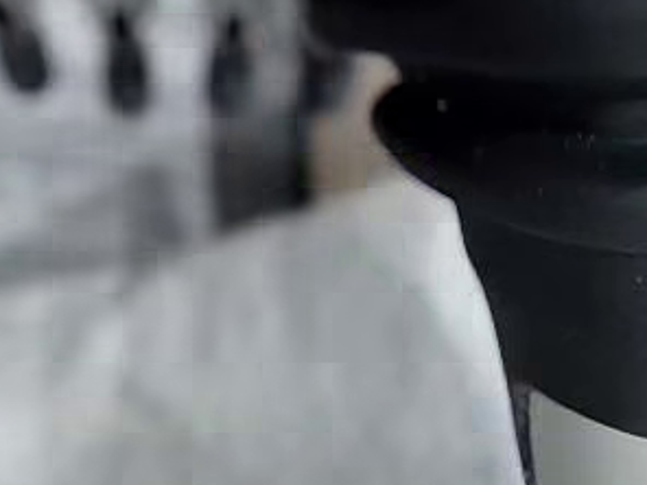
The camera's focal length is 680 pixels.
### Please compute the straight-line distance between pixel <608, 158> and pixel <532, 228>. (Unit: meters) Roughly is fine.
Roughly 0.01 m.

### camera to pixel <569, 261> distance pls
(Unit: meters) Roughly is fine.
Around 0.08 m.

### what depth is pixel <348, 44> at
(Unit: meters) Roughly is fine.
0.08 m.

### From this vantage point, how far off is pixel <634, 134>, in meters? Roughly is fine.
The camera is 0.07 m from pixel <634, 134>.

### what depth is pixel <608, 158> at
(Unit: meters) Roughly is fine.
I'd say 0.07 m.

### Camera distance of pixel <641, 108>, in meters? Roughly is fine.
Approximately 0.07 m.

